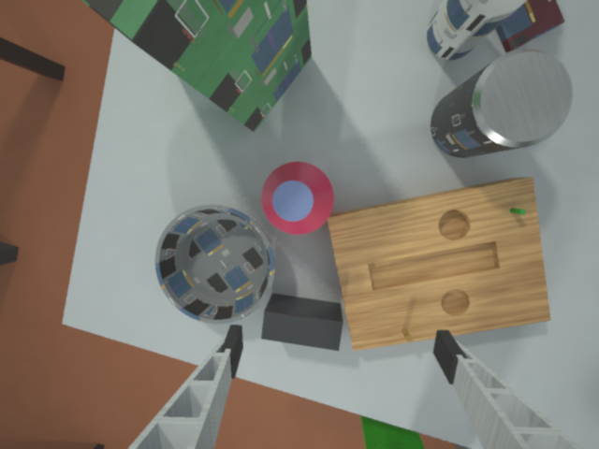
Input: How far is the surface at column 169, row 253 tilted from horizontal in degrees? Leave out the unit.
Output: 71
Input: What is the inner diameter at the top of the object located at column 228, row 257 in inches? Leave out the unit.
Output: 4.8
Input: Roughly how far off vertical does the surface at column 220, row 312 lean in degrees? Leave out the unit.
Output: 16
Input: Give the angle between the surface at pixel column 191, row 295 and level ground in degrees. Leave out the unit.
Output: 69
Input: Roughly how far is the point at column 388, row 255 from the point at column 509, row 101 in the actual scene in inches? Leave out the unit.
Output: 6.8
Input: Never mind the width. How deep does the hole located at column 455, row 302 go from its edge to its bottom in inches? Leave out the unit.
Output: 0.4
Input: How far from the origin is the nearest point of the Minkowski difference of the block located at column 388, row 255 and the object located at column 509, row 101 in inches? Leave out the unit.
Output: 1.2
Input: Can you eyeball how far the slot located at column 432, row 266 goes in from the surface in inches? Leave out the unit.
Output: 0.4
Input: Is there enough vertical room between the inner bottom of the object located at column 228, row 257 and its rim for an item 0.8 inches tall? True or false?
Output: True
